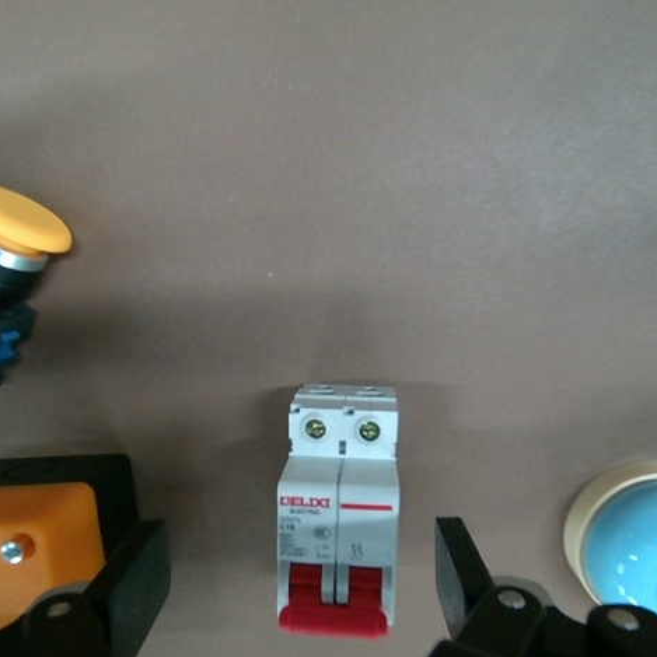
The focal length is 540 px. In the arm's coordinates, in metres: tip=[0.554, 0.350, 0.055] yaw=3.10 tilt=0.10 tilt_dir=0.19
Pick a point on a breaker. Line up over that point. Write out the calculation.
Breaker: at (338, 489)
Going straight down, the gripper lands at: (300, 535)
Gap right in the picture ≈ 0.011 m
Gap up in the picture ≈ 0.016 m
Picture right, in the arm's axes = (cos(yaw), sin(yaw)) = (cos(3.10), sin(3.10)) = (-0.999, 0.042)
Picture up, in the arm's axes = (-sin(yaw), cos(yaw)) = (-0.042, -0.999)
Move = gap right · picture right + gap up · picture up = 0.011 · (-0.999, 0.042) + 0.016 · (-0.042, -0.999) = (-0.012, -0.016) m
Goal = tip + move = (0.554, 0.350) + (-0.012, -0.016) = (0.542, 0.334) m
Distance to move = √((-0.012)² + (-0.016)²) = 0.02000 m
Already lined up (within 0.02 m)? 0.02000 ≥ 0.02, so no
